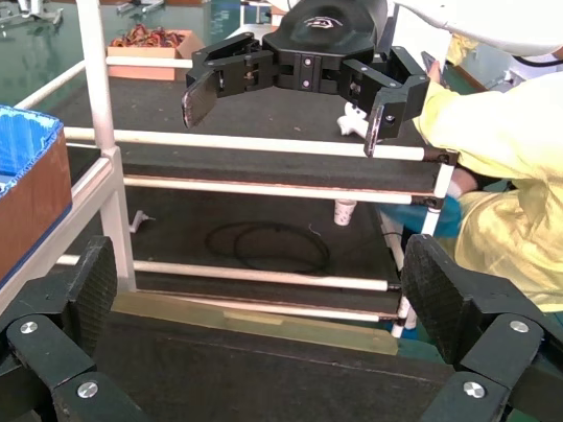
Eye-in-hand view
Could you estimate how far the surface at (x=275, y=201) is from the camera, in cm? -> Close to 163.4 centimetres.
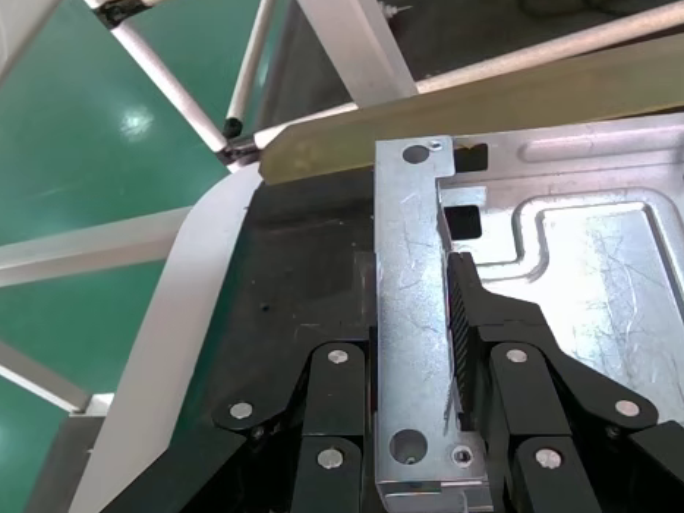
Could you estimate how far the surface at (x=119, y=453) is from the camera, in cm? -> Close to 28.4 centimetres.
